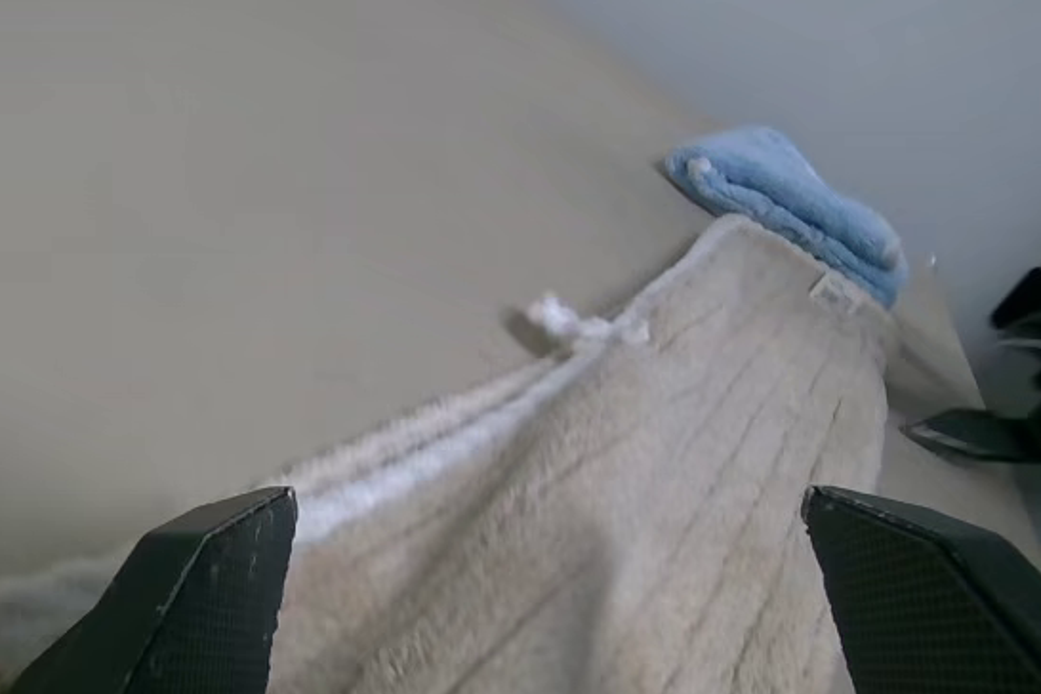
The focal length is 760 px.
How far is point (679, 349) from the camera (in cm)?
26.9
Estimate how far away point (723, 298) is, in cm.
33.7
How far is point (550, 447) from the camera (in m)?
0.188
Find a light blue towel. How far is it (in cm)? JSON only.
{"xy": [748, 172], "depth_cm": 45.6}
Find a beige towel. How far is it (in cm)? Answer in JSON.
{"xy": [551, 660], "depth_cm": 13.6}
